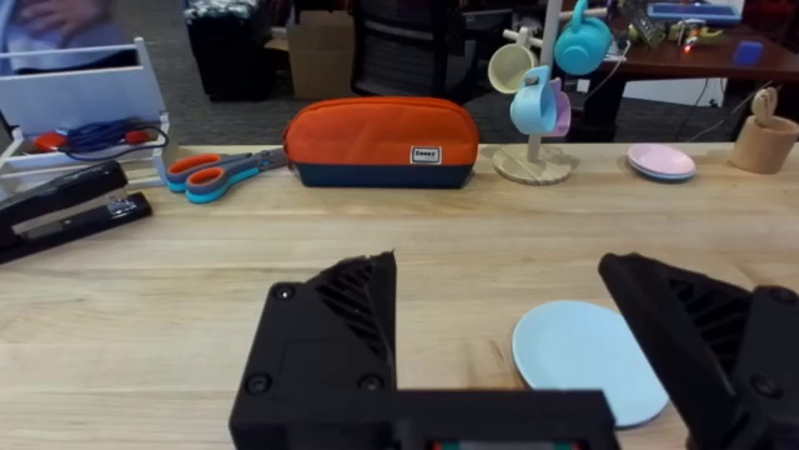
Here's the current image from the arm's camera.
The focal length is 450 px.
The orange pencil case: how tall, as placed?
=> The orange pencil case rises 97 millimetres from the table.
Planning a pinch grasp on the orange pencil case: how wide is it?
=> The orange pencil case measures 104 millimetres across.
